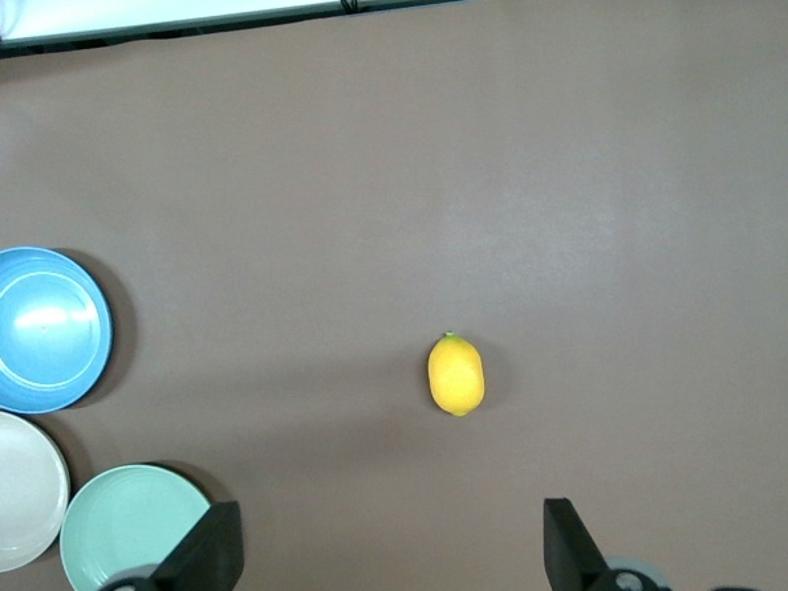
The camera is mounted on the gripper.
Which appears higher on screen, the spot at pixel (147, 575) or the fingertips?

The fingertips.

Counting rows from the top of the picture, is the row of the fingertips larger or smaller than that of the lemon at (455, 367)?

Larger.

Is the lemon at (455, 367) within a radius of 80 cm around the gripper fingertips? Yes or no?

Yes.

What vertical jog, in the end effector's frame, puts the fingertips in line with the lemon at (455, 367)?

3.5 cm down.

